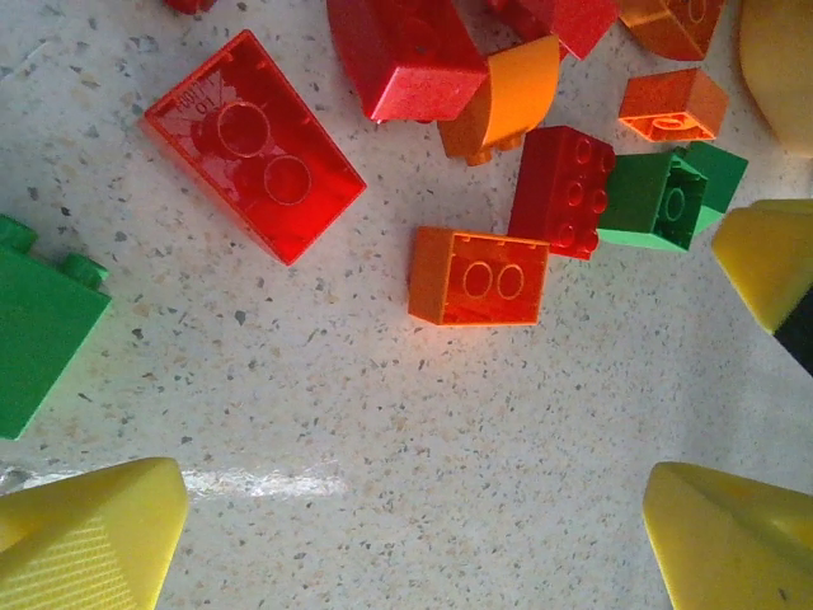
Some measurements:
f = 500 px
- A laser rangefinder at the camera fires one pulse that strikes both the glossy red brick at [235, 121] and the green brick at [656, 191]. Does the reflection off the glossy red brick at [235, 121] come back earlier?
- Yes.
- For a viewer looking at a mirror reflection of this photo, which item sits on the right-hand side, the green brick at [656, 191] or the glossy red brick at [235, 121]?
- The glossy red brick.
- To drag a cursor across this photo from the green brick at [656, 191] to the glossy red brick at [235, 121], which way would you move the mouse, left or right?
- Left.
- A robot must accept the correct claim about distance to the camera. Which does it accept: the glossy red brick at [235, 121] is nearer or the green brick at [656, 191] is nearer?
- The glossy red brick is nearer.
